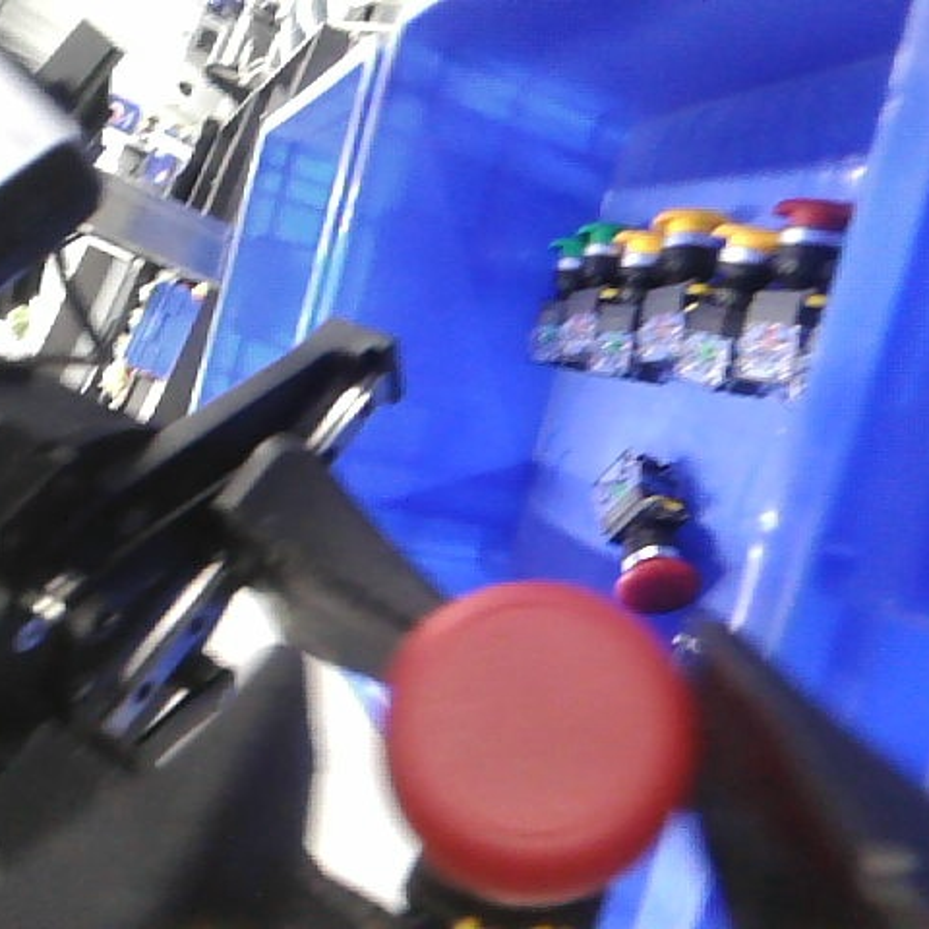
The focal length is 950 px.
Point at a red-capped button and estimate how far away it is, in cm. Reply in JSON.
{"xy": [660, 585], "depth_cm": 44.6}
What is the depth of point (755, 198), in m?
0.47
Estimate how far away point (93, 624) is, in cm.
16.0
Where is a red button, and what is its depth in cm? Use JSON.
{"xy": [544, 724], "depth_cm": 10.1}
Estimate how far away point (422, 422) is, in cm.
58.9
